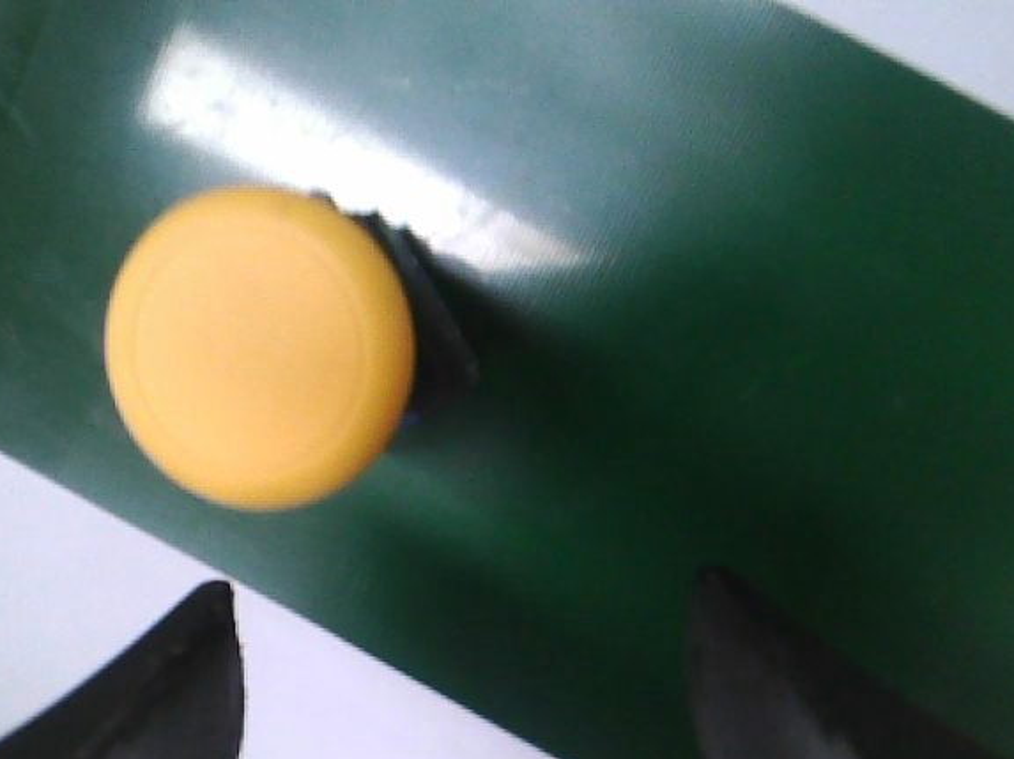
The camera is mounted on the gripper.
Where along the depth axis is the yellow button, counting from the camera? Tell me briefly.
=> Around 10.0 cm.
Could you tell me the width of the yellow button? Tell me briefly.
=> About 3.7 cm across.
